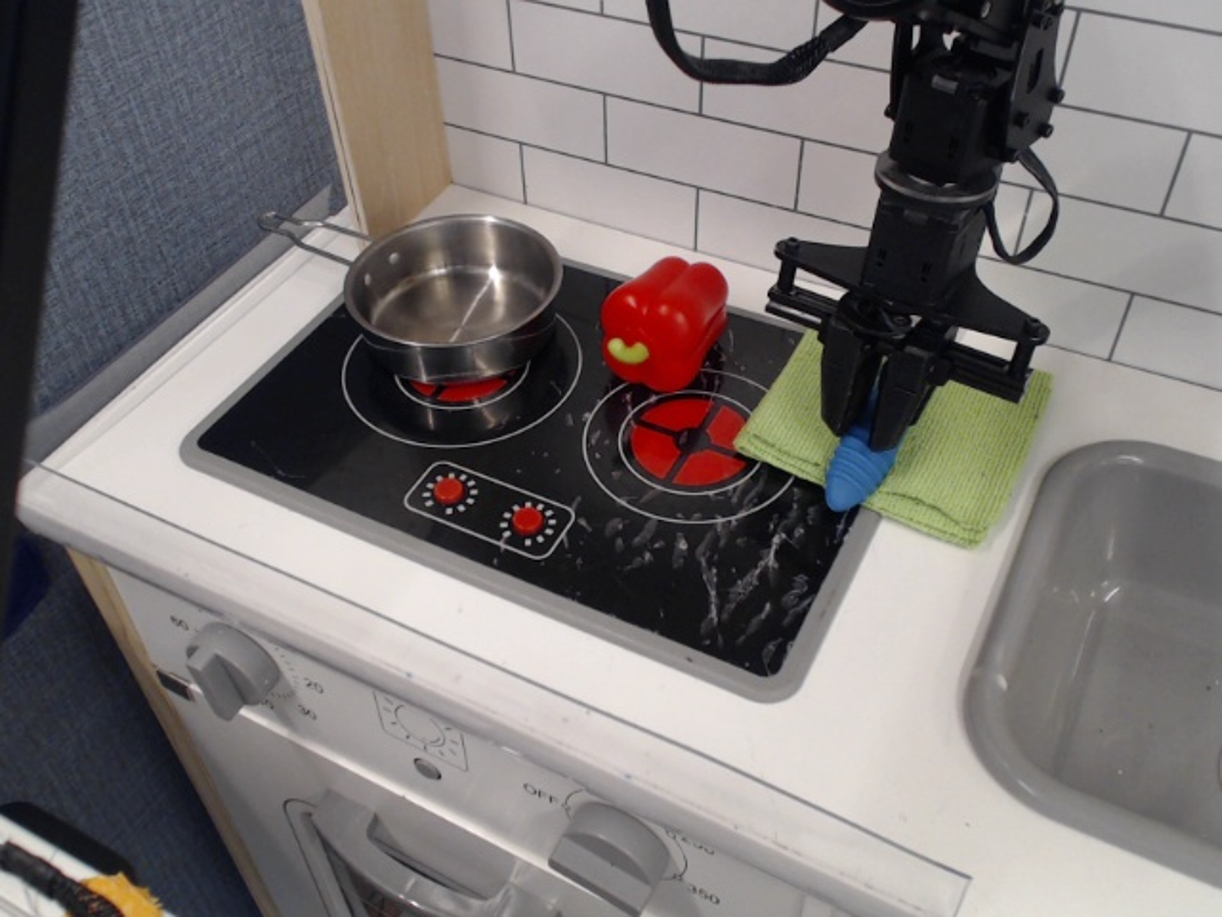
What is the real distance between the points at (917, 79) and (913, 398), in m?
0.12
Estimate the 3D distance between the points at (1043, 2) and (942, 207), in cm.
6.8
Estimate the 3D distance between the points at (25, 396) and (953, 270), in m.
0.33
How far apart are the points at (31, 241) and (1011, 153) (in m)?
0.31
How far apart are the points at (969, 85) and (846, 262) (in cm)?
8.5
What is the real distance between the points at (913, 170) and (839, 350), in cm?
7.5
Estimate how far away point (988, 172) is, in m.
0.39
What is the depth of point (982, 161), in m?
0.38
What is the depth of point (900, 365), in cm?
42.1
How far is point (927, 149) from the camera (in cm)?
37.7
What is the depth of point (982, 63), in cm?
37.7
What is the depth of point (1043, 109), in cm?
37.8
